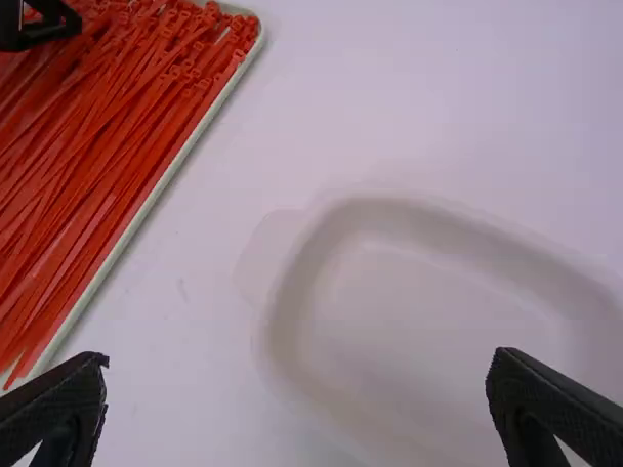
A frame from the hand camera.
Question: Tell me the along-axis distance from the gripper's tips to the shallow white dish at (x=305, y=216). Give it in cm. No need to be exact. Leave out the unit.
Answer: 15

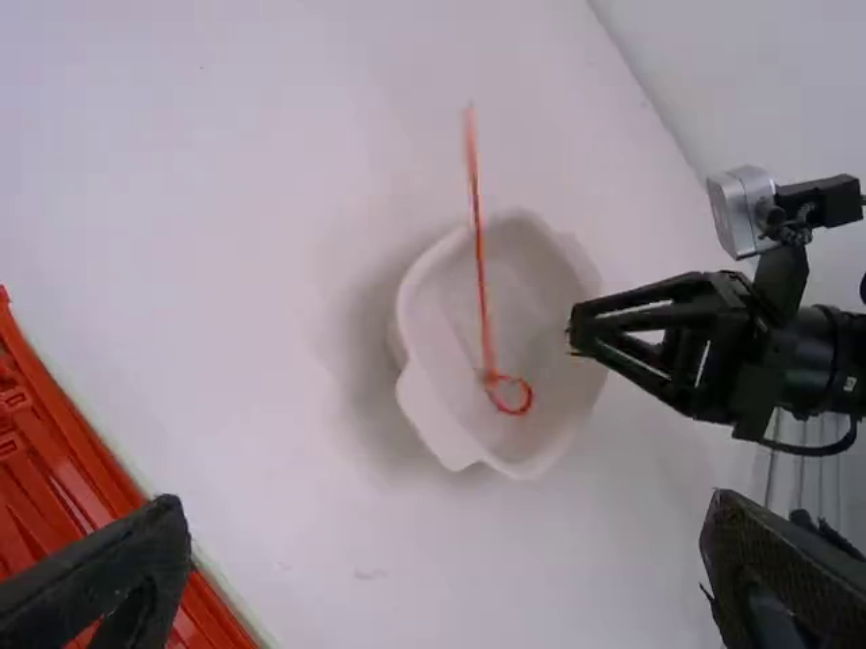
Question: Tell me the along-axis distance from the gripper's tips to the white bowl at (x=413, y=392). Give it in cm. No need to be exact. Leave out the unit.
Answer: 15

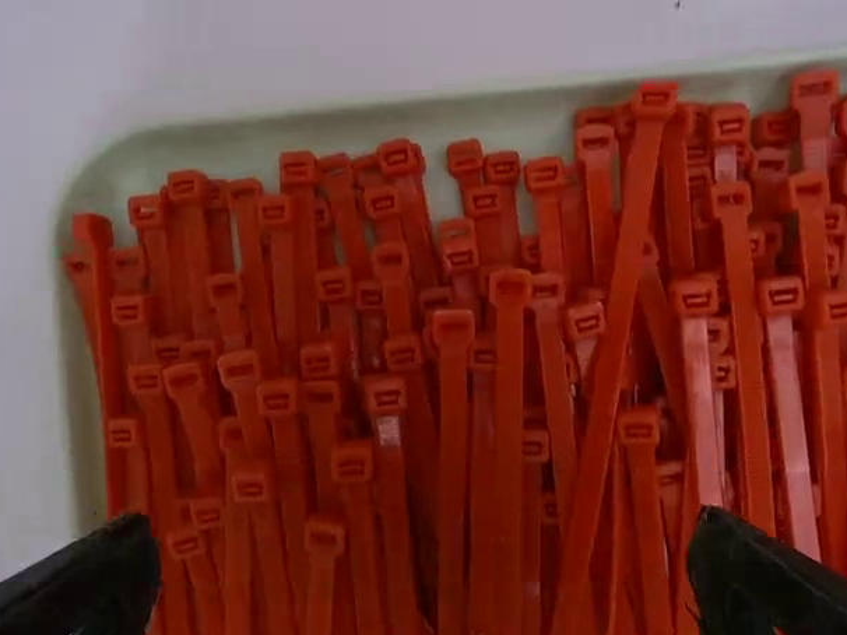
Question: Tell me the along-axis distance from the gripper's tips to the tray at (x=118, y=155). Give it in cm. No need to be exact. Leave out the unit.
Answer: 8

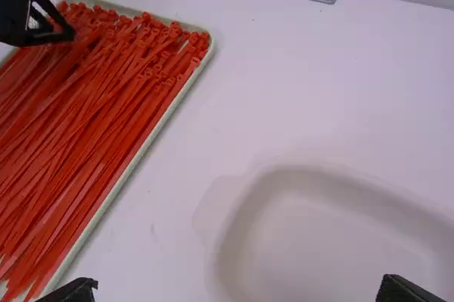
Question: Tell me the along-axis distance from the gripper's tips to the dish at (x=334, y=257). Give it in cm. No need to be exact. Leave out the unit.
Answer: 13

